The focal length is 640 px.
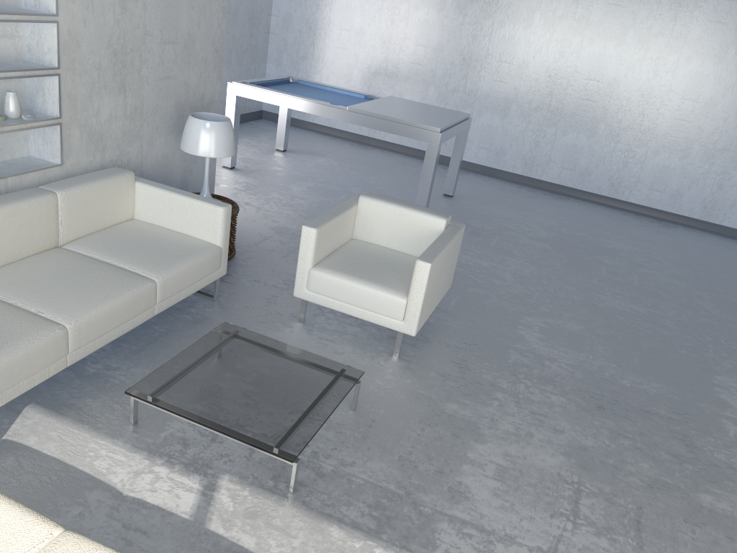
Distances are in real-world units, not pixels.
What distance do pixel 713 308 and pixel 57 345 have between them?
465cm

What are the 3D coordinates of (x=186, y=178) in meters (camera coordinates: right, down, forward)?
(-1.30, -0.70, 4.56)

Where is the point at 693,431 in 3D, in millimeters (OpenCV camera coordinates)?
(1709, 816, 3358)

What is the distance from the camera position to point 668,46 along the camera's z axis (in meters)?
6.63

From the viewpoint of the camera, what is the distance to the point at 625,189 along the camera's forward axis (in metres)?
7.24

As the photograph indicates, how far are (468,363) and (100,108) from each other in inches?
99.3

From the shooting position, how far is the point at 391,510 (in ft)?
8.18

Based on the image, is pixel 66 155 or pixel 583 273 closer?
pixel 66 155

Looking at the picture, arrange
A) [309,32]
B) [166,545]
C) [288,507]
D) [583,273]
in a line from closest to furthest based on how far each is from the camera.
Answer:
[166,545] < [288,507] < [583,273] < [309,32]

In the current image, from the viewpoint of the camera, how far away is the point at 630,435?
10.6 feet

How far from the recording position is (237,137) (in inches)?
243

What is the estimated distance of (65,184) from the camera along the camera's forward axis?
327 centimetres

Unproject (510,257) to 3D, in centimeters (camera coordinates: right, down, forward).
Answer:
(118, -16, 530)

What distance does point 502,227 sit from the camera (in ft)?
19.7

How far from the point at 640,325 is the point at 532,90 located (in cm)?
370

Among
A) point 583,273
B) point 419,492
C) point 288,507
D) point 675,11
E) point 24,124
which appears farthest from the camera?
point 675,11

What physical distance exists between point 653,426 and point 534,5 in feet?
17.1

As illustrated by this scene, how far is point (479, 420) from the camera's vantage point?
313 cm

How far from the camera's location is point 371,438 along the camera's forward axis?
287 cm

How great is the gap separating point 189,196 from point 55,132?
2.46ft

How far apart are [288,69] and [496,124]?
2784mm

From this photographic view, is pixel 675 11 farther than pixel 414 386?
Yes
